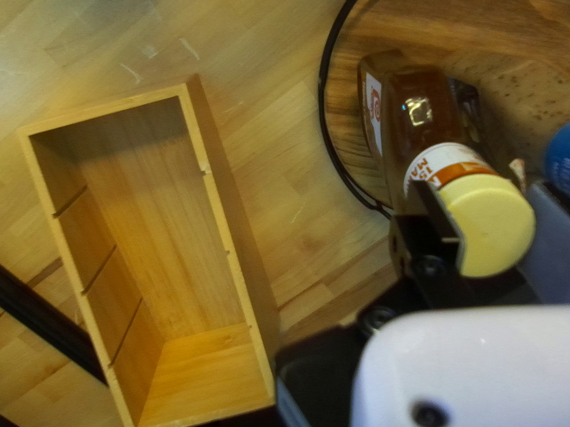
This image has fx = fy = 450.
lens-to-spot at pixel (301,107) distance - 0.378 meters.
Distance (the spot at pixel (6,102), the yellow cap at (489,227)) - 0.382 meters.
camera range to the yellow cap at (489,227) - 0.149 meters.
